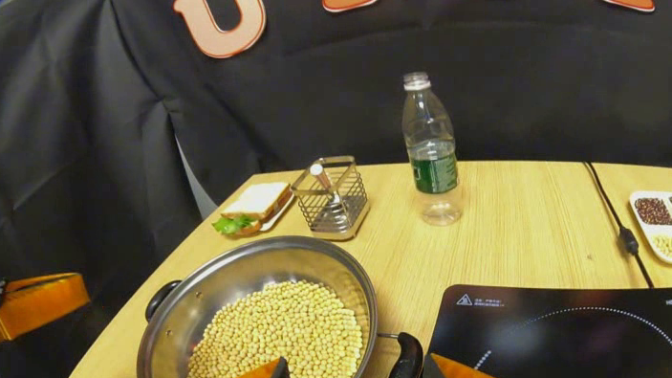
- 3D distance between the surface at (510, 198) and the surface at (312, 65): 0.432 metres
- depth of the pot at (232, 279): 0.316 metres
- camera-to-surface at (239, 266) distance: 0.321 metres
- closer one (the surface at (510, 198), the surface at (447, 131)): The surface at (447, 131)
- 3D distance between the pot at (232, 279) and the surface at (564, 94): 0.585 metres
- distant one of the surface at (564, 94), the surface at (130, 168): The surface at (130, 168)
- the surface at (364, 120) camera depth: 0.592 metres
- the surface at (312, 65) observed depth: 0.538 metres
